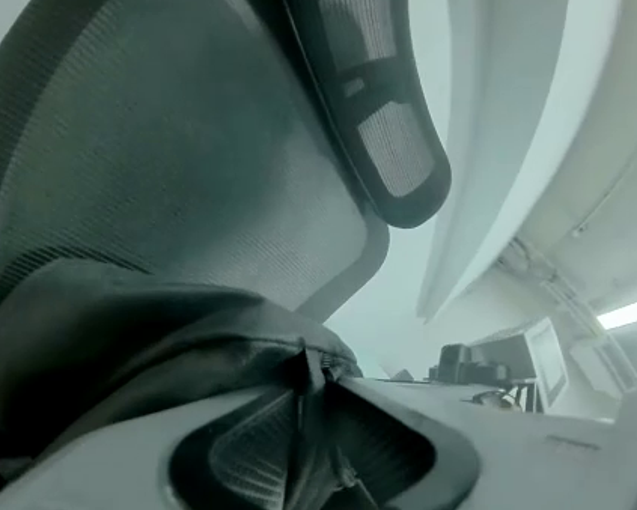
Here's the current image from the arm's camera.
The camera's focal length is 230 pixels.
### If I'm looking through this camera, how far away is the surface at x=511, y=316?
Measured from the camera, the surface at x=511, y=316 is 286.1 cm away.

### In this picture, how far from the camera is the surface at x=478, y=95?
The distance from the camera to the surface at x=478, y=95 comes out to 46.8 cm.

### Tell me the distance from the camera to the surface at x=458, y=184.
The depth of the surface at x=458, y=184 is 74.8 cm.

### I want to know how far the surface at x=113, y=160 is from the camera.
The range from the camera to the surface at x=113, y=160 is 14.1 cm.

### Please tell me the depth of the surface at x=264, y=98 as seen from the camera.
The image puts the surface at x=264, y=98 at a depth of 19.8 cm.

